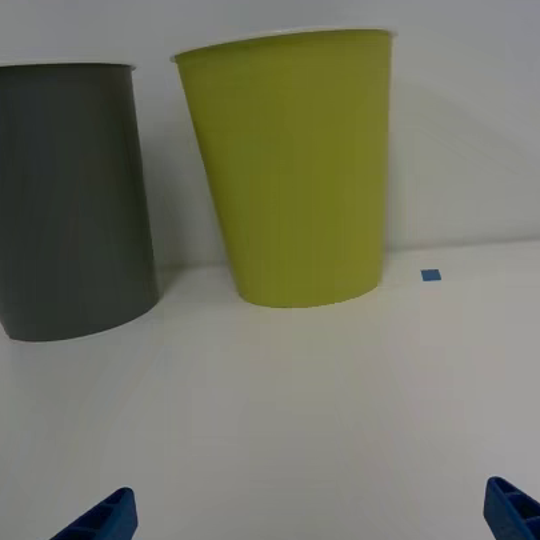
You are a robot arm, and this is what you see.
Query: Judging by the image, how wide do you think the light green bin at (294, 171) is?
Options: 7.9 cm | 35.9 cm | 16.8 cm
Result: 16.8 cm
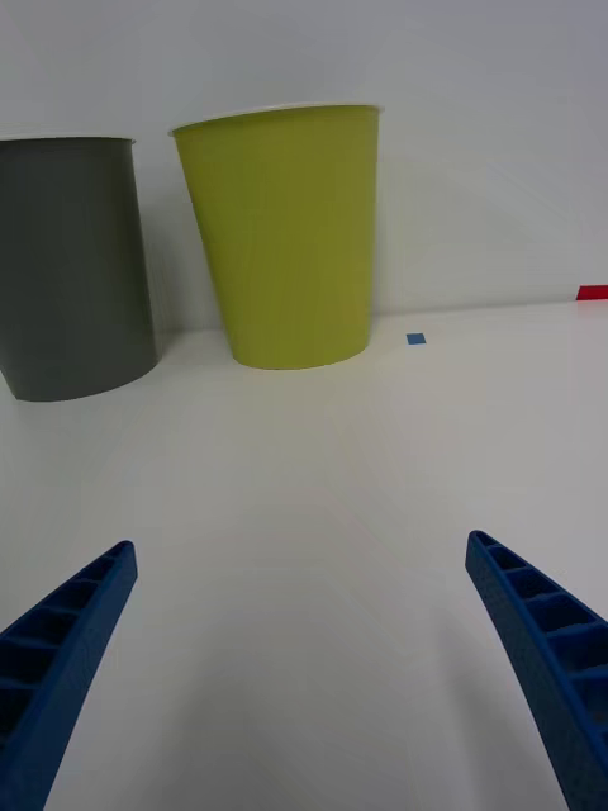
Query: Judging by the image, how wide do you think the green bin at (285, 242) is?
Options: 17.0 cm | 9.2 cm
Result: 17.0 cm
